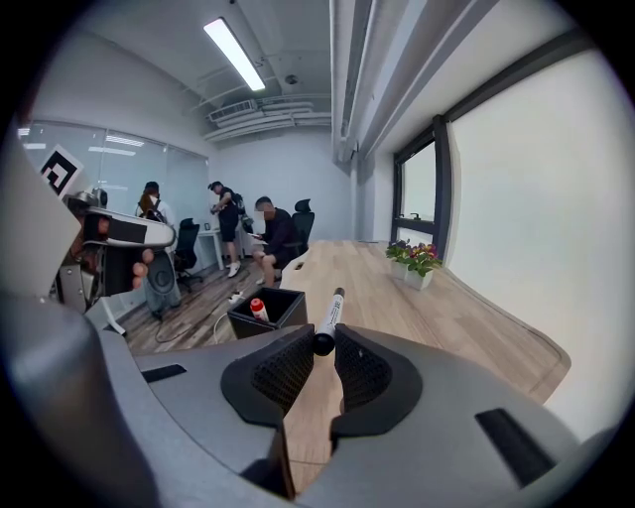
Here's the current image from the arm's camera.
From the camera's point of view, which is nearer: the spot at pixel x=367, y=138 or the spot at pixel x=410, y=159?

The spot at pixel x=410, y=159.

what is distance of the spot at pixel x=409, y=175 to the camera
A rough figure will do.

Approx. 5 ft.

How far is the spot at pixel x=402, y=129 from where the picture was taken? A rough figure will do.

Approx. 3 ft.

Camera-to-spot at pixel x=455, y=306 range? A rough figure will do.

Approx. 1 ft.

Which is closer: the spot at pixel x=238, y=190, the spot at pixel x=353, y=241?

The spot at pixel x=353, y=241.

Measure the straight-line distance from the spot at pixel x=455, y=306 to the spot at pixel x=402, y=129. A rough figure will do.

Approx. 5 ft.

